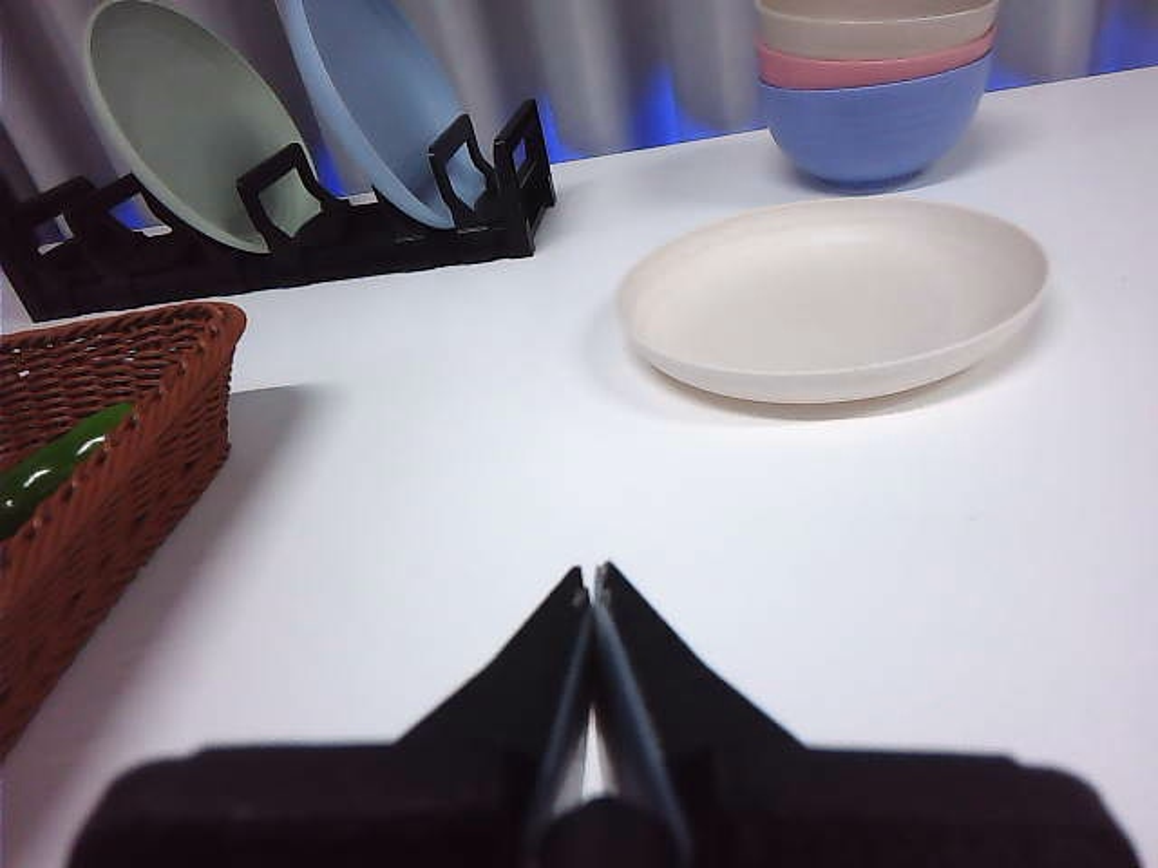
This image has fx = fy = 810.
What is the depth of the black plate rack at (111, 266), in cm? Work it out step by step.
Physical span ~ 9.4 cm
Edge pixels: (267, 160), (286, 285)
Apparent span = sqrt((286 - 267)**2 + (285 - 160)**2) = 126 px
Depth = focal length * physical span / apparent span = 810 * 9.4 / 126 = 60.4 cm
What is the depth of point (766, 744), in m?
0.08
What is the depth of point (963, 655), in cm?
23.7
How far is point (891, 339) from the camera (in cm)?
38.2
